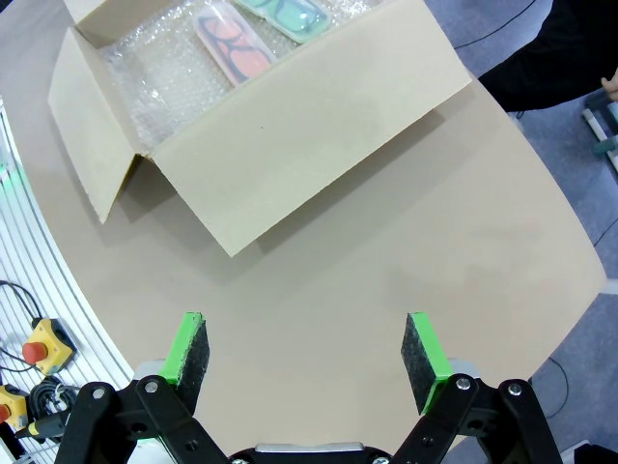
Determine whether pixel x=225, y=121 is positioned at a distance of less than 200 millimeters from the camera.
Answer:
No.
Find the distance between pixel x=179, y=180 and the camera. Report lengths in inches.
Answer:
12.5 inches.
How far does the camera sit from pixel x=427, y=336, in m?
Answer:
0.116 meters.
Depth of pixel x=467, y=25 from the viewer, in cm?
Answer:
134.1 centimeters.
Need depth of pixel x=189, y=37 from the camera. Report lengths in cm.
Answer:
40.9 centimeters.
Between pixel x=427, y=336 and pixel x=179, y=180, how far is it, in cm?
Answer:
27.7 centimeters.
